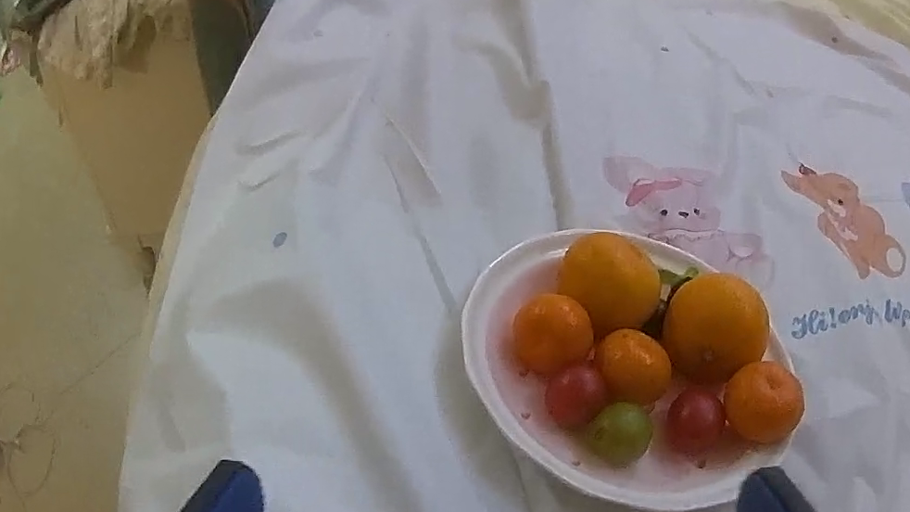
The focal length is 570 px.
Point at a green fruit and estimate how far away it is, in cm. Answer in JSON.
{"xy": [621, 433], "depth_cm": 27.2}
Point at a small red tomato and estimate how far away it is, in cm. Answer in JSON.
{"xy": [579, 391], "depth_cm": 28.5}
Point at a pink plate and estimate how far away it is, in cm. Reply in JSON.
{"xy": [667, 480], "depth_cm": 27.3}
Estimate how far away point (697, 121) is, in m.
0.505
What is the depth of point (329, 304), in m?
0.291
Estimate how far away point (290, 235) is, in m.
0.318
